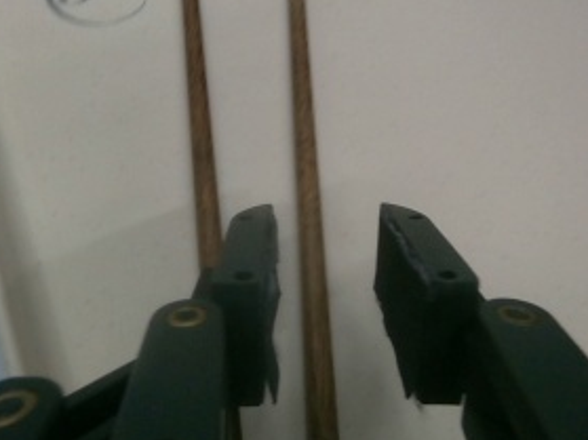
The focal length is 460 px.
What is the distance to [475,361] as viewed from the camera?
0.232ft

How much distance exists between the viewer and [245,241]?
0.083 m

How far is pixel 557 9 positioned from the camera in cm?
20.0

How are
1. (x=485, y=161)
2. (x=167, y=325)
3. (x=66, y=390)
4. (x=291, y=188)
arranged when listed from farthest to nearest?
(x=485, y=161) → (x=291, y=188) → (x=66, y=390) → (x=167, y=325)

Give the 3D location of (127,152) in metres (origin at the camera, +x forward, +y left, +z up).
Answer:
(0.122, 0.045, 0.018)

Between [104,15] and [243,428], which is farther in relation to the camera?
[104,15]

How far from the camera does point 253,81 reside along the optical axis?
142 mm

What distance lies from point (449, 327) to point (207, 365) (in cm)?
3.9

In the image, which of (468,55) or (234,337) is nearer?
(234,337)

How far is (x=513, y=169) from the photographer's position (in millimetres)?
158

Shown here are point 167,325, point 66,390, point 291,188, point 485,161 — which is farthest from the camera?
point 485,161

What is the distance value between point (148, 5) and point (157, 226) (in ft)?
0.245

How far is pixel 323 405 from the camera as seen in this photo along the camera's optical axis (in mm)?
111

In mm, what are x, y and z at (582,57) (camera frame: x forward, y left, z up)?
(193, -121, 68)

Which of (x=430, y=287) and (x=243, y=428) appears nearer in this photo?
(x=430, y=287)

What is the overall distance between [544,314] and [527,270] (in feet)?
0.267

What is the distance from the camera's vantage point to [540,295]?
142 mm

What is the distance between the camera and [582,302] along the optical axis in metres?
0.145

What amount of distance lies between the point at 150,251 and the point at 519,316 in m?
0.083

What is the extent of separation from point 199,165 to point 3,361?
0.065 meters

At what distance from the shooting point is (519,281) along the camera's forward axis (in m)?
0.141

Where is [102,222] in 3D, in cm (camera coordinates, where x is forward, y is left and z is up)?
(11.3, 4.8, -0.1)

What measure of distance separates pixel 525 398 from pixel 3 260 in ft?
0.354
